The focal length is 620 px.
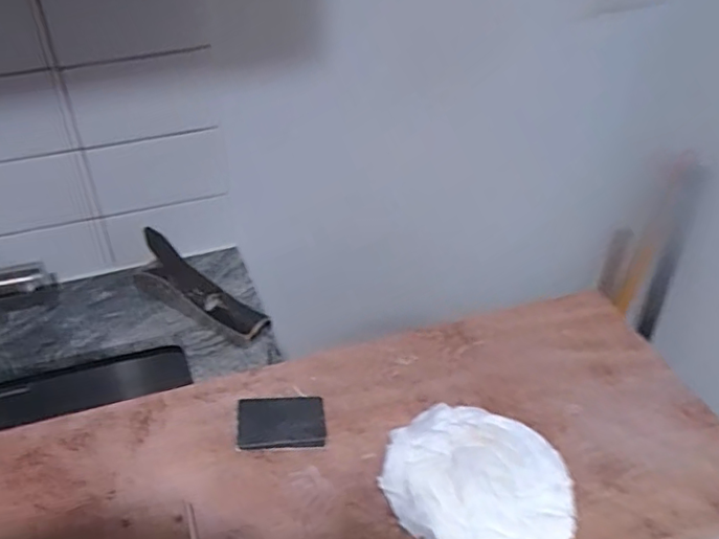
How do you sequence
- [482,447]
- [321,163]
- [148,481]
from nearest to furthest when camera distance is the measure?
1. [148,481]
2. [482,447]
3. [321,163]

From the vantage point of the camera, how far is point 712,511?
622 mm

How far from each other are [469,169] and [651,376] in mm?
468

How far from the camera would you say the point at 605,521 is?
60.3cm

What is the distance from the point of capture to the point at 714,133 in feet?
3.612

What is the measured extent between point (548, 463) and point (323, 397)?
24.0 centimetres

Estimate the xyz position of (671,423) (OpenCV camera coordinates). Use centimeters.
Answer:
(32.7, 16.6, 69.4)

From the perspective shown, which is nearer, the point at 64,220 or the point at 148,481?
the point at 148,481

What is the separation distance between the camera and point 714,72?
1.044 meters

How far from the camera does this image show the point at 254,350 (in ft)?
2.451

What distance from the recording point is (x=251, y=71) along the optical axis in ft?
2.610

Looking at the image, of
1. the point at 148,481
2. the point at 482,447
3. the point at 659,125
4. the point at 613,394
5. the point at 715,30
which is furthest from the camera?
the point at 659,125

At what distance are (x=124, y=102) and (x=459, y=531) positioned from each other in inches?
23.01

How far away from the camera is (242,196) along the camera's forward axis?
85.1cm

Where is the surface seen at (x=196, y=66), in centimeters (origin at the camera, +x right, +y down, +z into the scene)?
(-19.5, -23.7, 74.2)

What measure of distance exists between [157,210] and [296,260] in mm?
230

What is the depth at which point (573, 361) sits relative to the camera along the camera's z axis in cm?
76.0

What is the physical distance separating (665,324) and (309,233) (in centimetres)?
73.6

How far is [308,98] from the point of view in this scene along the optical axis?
33.25 inches

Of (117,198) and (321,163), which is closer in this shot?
(117,198)

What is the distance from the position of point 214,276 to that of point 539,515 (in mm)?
499

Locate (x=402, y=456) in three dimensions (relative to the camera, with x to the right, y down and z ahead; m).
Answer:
(0.042, 0.189, 0.621)

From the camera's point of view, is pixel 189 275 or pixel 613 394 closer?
pixel 613 394
